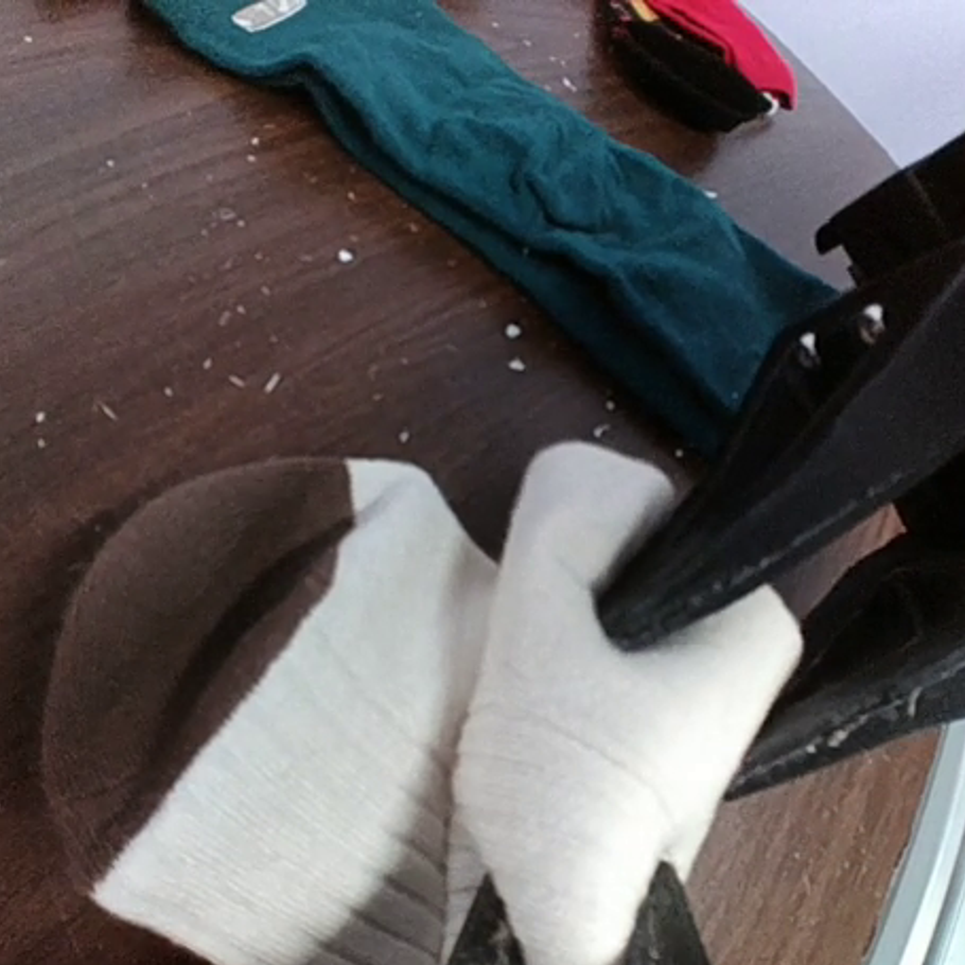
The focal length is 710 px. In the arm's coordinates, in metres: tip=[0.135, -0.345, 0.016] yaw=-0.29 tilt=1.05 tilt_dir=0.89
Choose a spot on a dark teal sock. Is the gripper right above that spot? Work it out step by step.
Dark teal sock: at (628, 255)
Going straight down, the gripper lands at: (523, 892)
Offset right in the picture ≈ 0.016 m
Offset up in the picture ≈ 0.143 m
Picture right, in the arm's axes = (cos(yaw), sin(yaw)) = (cos(-0.29), sin(-0.29)) = (0.958, -0.286)
Picture up, in the arm's axes = (-sin(yaw), cos(yaw)) = (0.286, 0.958)
Move = offset right * picture right + offset up * picture up = 0.016 * (0.958, -0.286) + 0.143 * (0.286, 0.958) = (0.056, 0.132) m
Goal = tip + move = (0.135, -0.345) + (0.056, 0.132) = (0.191, -0.213) m
Distance to move = sqrt(0.056^2 + 0.132^2) = 0.143 m
Lined up (within 0.02 m)? 0.143 >= 0.02, so no
